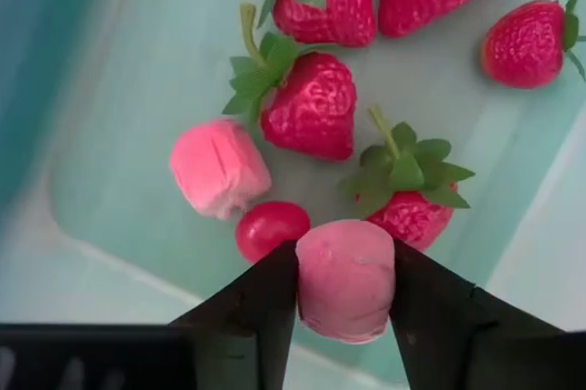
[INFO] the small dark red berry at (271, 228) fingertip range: 24 mm.
